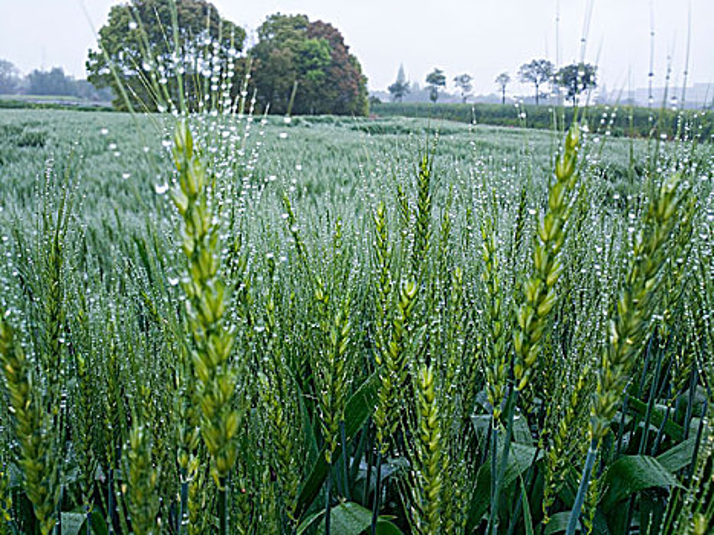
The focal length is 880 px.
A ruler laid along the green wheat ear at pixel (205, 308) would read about 9.1 centimetres.
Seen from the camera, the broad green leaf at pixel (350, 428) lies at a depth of 36.3 centimetres.
